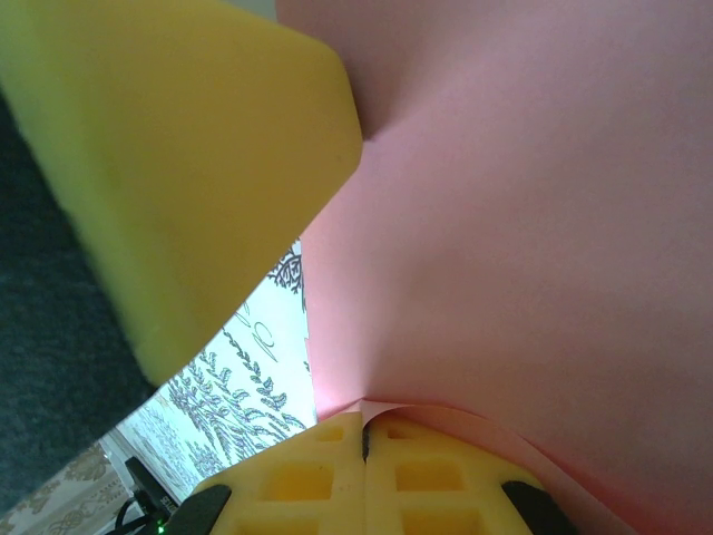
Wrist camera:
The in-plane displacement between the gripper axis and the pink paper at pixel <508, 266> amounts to 1.8 cm to the right and 4.8 cm up.
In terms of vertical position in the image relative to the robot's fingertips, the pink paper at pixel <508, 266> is further up.
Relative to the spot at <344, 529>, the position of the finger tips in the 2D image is higher.
